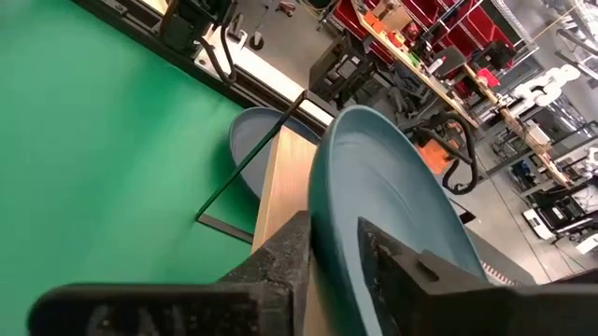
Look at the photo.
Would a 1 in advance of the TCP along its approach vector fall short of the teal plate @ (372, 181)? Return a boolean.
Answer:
true
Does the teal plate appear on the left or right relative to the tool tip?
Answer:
right
